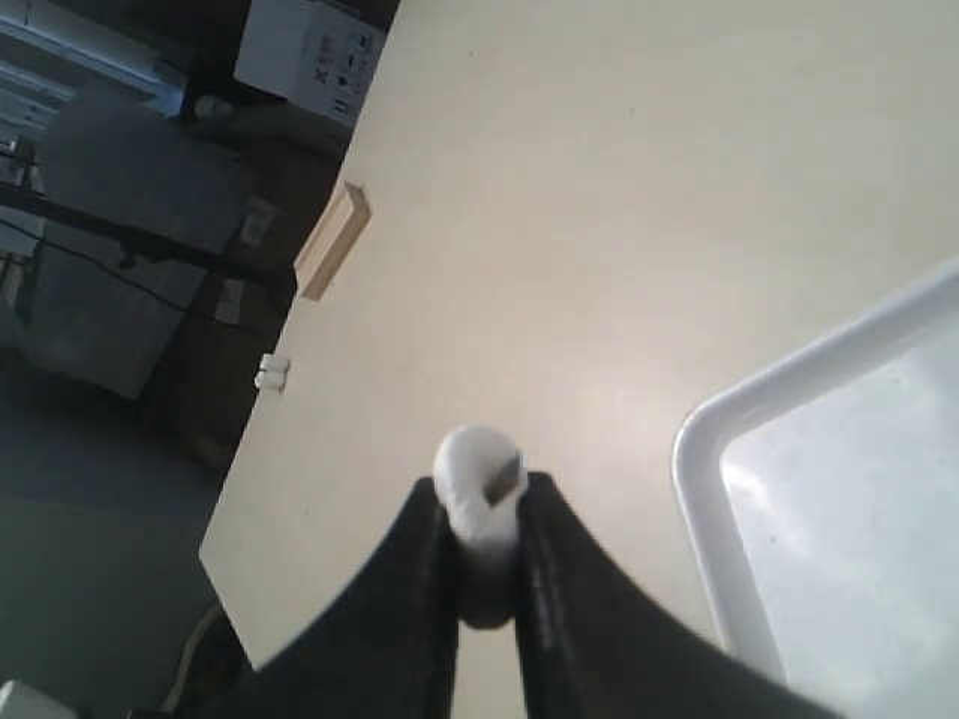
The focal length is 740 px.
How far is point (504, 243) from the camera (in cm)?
50.2
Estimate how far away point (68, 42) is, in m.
2.020
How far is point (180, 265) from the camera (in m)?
1.606
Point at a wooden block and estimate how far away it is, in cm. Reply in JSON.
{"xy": [345, 217], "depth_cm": 70.1}
